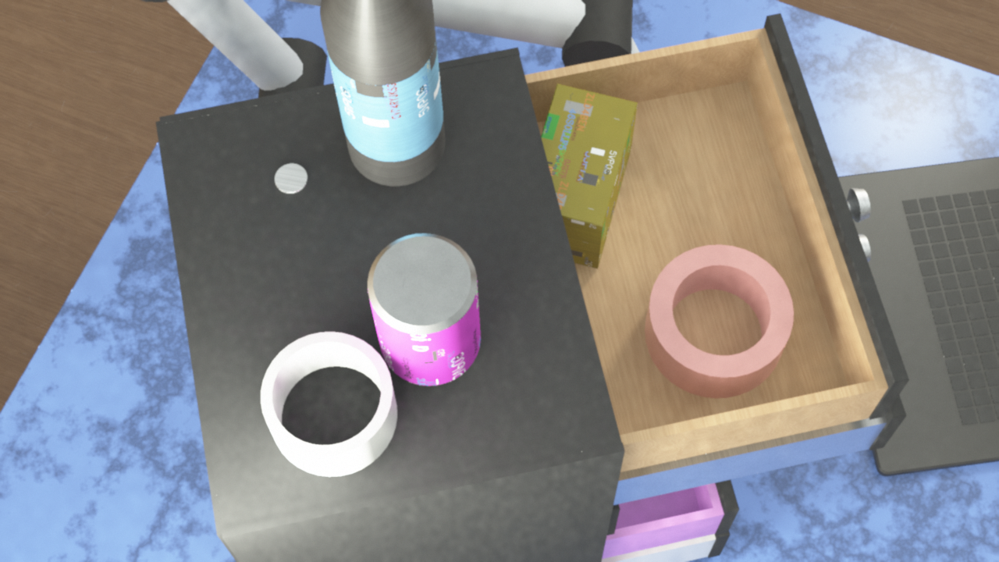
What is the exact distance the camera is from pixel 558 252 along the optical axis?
115.3 centimetres

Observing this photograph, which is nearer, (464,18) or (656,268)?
(656,268)

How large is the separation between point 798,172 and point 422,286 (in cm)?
36.2

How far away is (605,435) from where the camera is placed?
3.592 ft

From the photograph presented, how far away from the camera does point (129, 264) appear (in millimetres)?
1685

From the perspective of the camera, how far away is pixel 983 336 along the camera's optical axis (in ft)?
5.34

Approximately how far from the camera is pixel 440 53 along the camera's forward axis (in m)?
1.79

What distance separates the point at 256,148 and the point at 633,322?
1.083ft

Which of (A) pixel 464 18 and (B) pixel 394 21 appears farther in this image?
(A) pixel 464 18

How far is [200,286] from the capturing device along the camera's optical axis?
1.15 meters

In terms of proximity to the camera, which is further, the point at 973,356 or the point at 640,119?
the point at 973,356

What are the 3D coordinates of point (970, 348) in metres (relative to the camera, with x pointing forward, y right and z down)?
(1.620, 0.500, 0.072)

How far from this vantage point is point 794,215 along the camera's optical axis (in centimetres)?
125.9

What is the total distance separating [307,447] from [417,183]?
243 mm

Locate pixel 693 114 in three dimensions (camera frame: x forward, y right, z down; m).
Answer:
(1.306, 0.166, -0.143)

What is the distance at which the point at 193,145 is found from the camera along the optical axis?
1194 mm

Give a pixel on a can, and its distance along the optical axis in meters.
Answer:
[425, 308], 1.017 meters

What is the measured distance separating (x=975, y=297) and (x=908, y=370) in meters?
0.12
